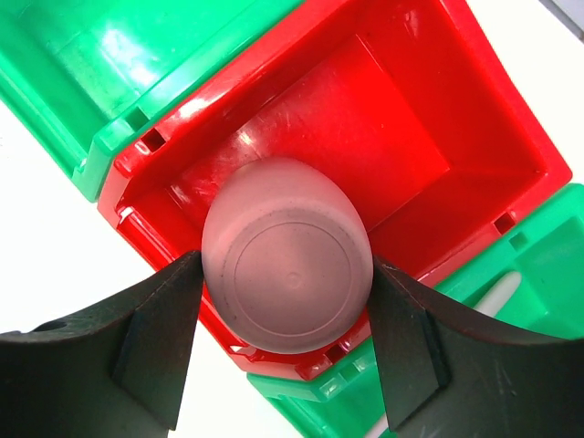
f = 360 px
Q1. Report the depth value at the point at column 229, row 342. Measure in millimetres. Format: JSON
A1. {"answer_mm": 174}

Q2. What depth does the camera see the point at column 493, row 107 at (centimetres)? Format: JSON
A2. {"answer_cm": 14.5}

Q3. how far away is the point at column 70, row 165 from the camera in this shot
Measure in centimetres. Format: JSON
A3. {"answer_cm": 16.3}

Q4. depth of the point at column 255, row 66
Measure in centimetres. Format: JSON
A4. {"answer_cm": 13.2}

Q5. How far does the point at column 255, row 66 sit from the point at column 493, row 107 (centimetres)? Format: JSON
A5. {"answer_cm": 9.7}

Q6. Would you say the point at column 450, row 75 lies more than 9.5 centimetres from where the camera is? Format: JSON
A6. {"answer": true}

